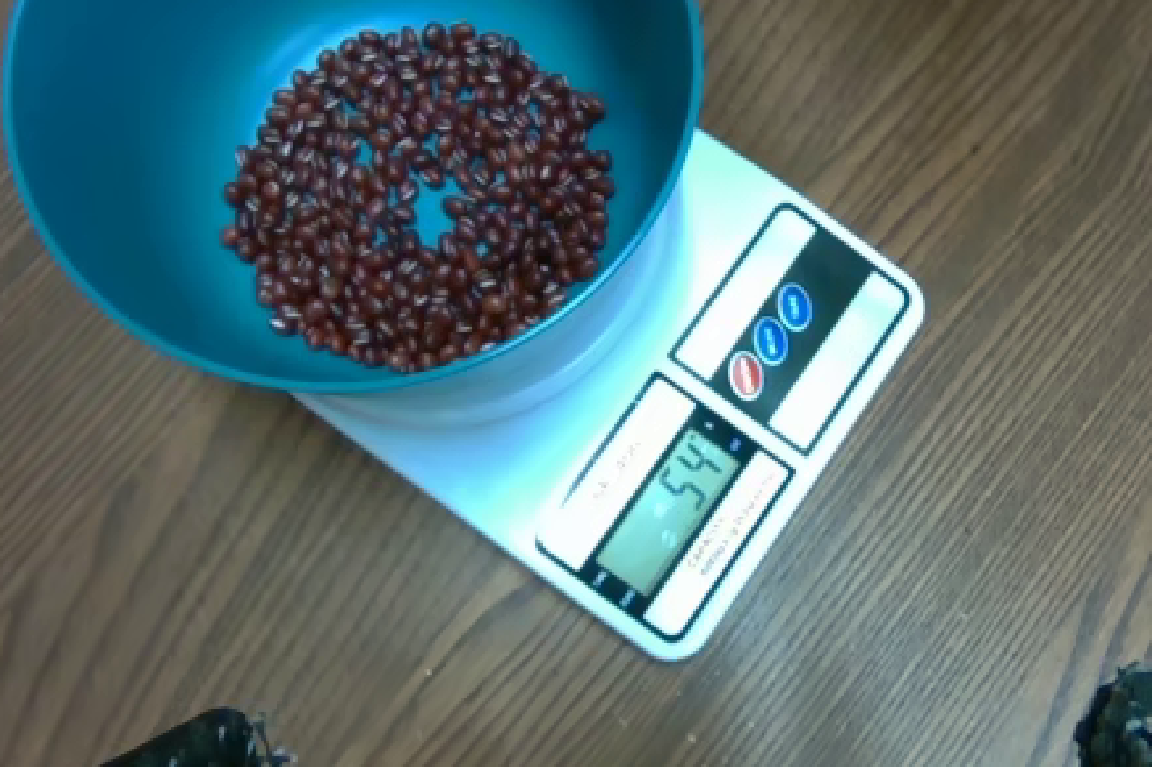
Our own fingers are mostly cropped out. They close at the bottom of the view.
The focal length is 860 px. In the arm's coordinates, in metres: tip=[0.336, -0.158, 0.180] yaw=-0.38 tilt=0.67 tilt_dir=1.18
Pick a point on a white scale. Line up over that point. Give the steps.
White scale: pixel (628, 446)
Spot straight below the gripper: (672, 682)
Gap right in the picture ≈ -0.014 m
Gap up in the picture ≈ 0.073 m
Picture right, in the arm's axes = (cos(yaw), sin(yaw)) = (cos(-0.38), sin(-0.38)) = (0.929, -0.371)
Picture up, in the arm's axes = (-sin(yaw), cos(yaw)) = (0.371, 0.929)
Move = gap right × picture right + gap up × picture up = -0.014 × (0.929, -0.371) + 0.073 × (0.371, 0.929) = (0.014, 0.073) m
Target = tip + move = (0.336, -0.158) + (0.014, 0.073) = (0.350, -0.085) m
Length of the move = √(0.014² + 0.073²) = 0.074 m
Lined up to begin with (within 0.02 m)? 0.074 ≥ 0.02, so no
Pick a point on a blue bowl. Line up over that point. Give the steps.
Blue bowl: pixel (146, 61)
Spot straight below the gripper: (672, 682)
Gap right in the picture ≈ -0.148 m
Gap up in the picture ≈ 0.168 m
Picture right, in the arm's axes = (cos(yaw), sin(yaw)) = (cos(-0.38), sin(-0.38)) = (0.929, -0.371)
Picture up, in the arm's axes = (-sin(yaw), cos(yaw)) = (0.371, 0.929)
Move = gap right × picture right + gap up × picture up = -0.148 × (0.929, -0.371) + 0.168 × (0.371, 0.929) = (-0.075, 0.211) m
Target = tip + move = (0.336, -0.158) + (-0.075, 0.211) = (0.261, 0.053) m
Length of the move = √((-0.075)² + 0.211²) = 0.224 m
Lined up to begin with (within 0.02 m)? 0.224 ≥ 0.02, so no
